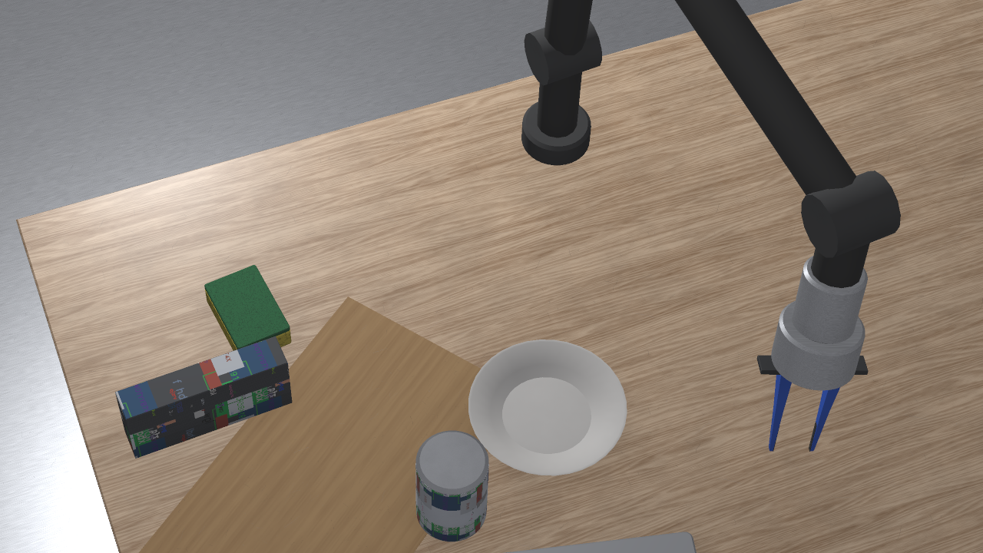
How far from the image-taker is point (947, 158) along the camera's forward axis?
7.713ft

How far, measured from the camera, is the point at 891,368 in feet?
7.140

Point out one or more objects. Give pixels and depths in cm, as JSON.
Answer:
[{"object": "plate", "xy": [547, 407], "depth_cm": 213.0}, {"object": "sponge", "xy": [246, 309], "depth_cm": 216.0}]

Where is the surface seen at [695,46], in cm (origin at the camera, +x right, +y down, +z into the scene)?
(25.5, -28.7, 244.4)

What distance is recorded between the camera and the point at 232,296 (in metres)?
2.169

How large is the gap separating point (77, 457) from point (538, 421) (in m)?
1.247

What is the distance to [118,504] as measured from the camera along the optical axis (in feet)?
6.735

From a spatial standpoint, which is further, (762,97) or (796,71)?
(796,71)

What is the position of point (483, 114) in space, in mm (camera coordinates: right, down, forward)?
(-10, -197, 2372)

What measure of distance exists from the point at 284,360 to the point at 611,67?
0.619 metres

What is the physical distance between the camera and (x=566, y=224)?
2.279m

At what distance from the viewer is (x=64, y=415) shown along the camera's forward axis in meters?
3.177

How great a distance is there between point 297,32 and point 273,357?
1.696m

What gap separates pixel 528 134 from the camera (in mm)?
2312

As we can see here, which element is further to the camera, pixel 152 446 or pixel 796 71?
pixel 796 71

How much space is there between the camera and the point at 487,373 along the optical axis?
213.4 cm

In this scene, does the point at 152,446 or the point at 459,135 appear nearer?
the point at 152,446

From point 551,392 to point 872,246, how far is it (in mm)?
431
